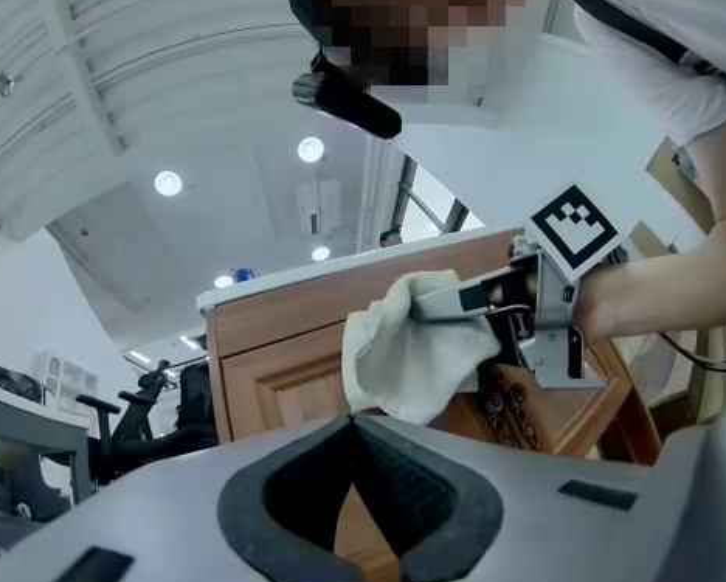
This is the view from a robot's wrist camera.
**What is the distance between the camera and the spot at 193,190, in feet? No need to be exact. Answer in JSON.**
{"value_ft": 14}

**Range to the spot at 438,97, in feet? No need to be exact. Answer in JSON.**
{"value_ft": 7}

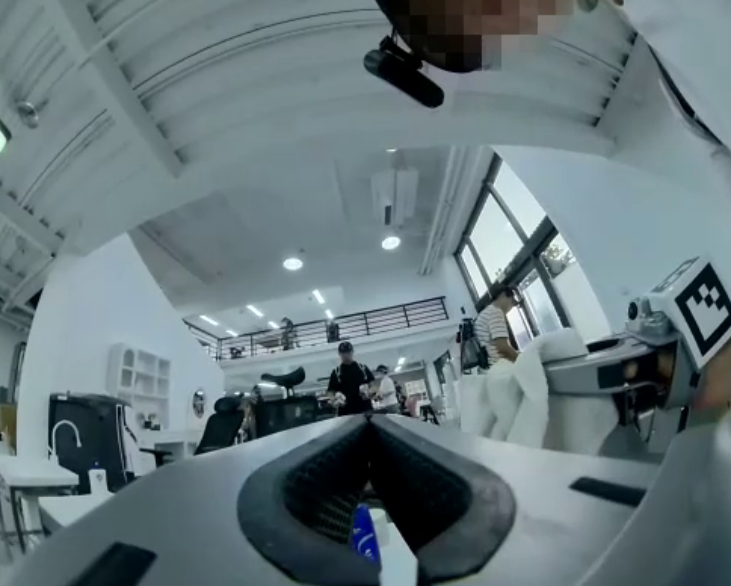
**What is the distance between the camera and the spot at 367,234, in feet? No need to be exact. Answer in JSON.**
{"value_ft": 22}

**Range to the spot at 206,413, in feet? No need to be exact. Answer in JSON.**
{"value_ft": 12}

